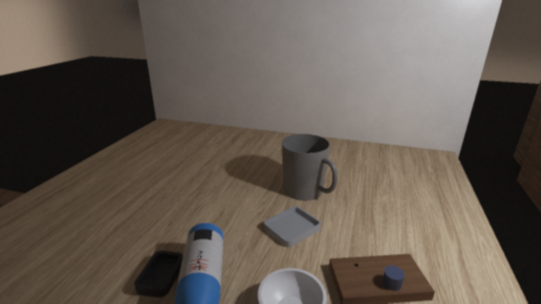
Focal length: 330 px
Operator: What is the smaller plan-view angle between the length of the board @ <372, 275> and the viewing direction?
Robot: ~85°
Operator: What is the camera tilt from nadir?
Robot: ~64°
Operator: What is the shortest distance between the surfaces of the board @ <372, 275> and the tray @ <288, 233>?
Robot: ~3 inches
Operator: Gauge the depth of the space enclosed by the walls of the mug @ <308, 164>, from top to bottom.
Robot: ~4 inches
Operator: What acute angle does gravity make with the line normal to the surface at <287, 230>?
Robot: ~0°
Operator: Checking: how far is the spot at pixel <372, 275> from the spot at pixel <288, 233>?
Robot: ~6 inches
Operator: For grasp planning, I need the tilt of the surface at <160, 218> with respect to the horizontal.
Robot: ~0°
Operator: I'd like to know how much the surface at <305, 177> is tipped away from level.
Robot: ~86°
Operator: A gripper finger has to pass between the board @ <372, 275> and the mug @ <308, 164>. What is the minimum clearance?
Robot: ~6 inches
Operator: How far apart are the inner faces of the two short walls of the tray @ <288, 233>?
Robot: ~3 inches
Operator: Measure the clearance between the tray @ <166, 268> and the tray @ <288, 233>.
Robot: ~6 inches
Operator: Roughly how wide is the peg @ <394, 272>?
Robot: ~1 inch
